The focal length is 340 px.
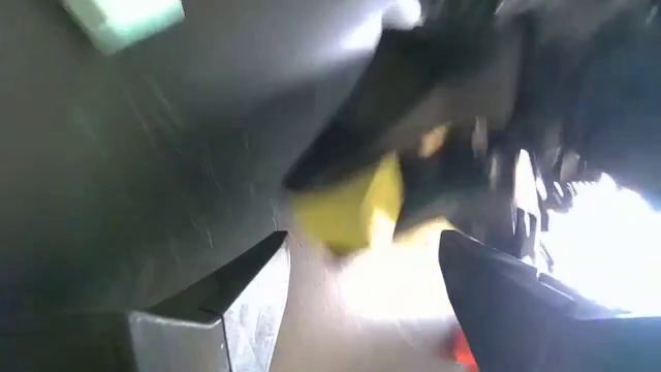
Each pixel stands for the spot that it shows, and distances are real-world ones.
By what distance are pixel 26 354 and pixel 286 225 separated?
0.139 meters

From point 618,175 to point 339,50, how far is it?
0.553ft

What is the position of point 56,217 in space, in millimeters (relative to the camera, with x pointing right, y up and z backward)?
(-82, -9, -97)

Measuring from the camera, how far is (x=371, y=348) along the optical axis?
238mm

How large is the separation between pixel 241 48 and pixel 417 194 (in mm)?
106

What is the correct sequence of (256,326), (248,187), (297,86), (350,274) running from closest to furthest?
1. (256,326)
2. (248,187)
3. (297,86)
4. (350,274)

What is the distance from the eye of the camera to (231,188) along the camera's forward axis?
0.487 ft

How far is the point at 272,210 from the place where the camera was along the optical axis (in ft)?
0.550

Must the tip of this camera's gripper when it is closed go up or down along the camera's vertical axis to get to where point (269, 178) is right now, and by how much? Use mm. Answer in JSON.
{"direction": "up", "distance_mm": 23}

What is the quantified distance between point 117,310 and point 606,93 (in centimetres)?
18.6

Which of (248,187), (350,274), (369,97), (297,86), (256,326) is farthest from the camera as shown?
(350,274)

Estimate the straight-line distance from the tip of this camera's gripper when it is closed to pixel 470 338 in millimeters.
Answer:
39

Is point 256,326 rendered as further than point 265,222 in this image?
No

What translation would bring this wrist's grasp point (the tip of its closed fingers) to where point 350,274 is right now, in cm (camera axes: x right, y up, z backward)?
(-0.1, -3.9, -11.3)

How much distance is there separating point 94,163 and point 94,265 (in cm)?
3.2

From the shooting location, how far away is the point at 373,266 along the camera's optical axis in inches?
9.70

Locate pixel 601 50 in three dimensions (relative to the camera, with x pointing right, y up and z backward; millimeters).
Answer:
(96, 50, -120)

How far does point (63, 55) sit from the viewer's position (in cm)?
10.1

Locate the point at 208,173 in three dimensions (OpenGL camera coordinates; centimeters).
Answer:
(-5.3, 0.6, -13.9)

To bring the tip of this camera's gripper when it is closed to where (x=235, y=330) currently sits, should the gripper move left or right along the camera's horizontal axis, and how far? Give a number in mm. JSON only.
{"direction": "left", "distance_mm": 29}

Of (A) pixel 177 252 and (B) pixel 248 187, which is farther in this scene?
(B) pixel 248 187

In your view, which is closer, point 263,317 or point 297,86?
point 263,317

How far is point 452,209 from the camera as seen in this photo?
0.462 ft

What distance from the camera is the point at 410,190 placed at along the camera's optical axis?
143 mm

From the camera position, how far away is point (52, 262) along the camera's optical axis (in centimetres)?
9.6

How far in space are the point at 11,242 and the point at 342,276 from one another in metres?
0.160

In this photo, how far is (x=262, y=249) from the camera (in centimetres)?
8.9
